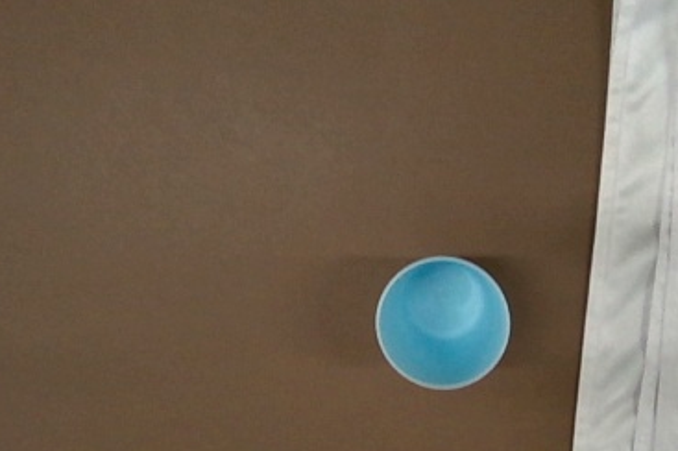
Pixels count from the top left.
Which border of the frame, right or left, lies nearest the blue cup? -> right
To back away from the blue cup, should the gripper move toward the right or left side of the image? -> left
